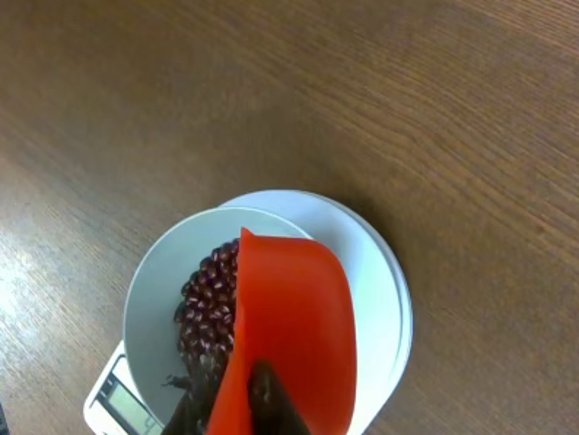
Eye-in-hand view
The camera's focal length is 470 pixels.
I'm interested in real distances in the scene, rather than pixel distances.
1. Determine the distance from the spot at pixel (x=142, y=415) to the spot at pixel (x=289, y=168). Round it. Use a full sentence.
The straight-line distance between the spot at pixel (x=142, y=415) and the spot at pixel (x=289, y=168) is 8 inches.
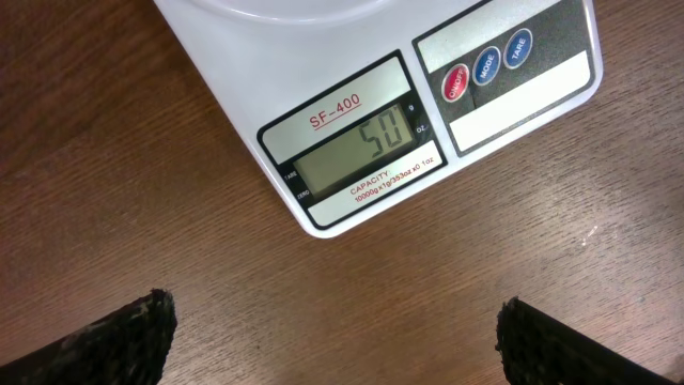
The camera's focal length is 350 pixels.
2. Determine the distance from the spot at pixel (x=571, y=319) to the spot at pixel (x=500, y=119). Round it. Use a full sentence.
The straight-line distance between the spot at pixel (x=571, y=319) and the spot at pixel (x=500, y=119) is 6 inches.
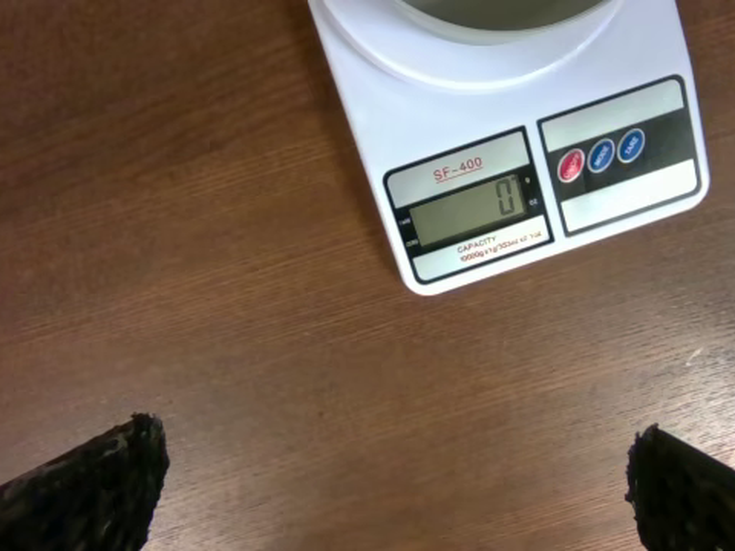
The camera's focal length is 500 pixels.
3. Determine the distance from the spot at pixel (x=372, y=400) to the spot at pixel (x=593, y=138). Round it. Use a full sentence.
The straight-line distance between the spot at pixel (x=372, y=400) and the spot at pixel (x=593, y=138) is 7 inches.
